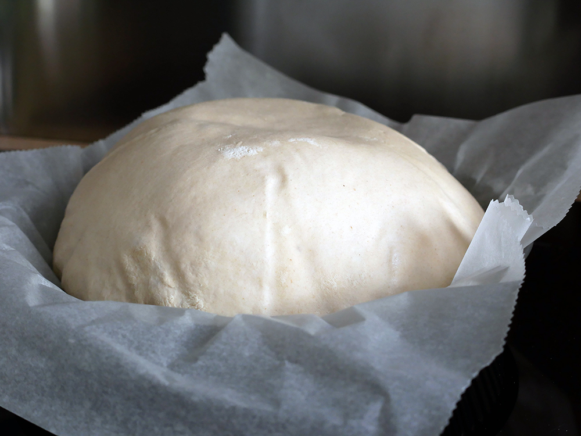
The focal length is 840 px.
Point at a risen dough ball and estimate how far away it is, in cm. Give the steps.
Location: (263, 212)
Edges: (63, 221), (478, 206)
Size in pixels = sqrt((478 - 63)^2 + (221 - 206)^2) = 415 px
Physical size ≈ 21.5 cm
Depth = focal length * physical size / size in pixels = 840 * 21.5 / 415 = 43.5 cm
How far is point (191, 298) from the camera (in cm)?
41.5
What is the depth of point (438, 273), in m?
0.435
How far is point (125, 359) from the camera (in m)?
0.362
